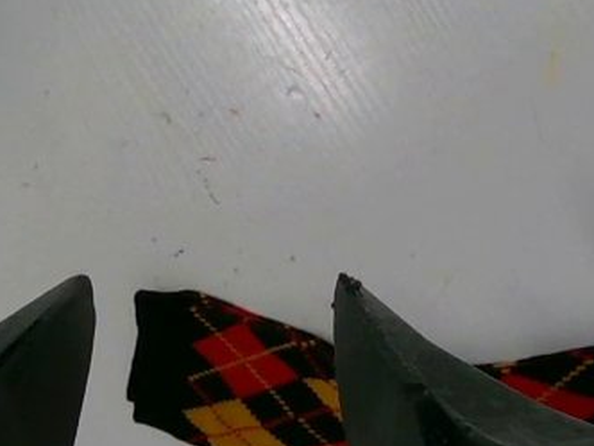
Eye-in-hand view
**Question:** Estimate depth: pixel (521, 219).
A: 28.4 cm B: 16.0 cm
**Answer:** A

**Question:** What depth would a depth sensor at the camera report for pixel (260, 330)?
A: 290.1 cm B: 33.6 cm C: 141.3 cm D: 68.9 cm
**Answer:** B

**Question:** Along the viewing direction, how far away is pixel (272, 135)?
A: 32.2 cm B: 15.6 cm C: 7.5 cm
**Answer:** A

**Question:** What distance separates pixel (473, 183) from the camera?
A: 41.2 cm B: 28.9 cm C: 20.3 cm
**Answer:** B

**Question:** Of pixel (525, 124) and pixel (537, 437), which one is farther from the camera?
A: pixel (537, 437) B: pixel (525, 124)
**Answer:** B

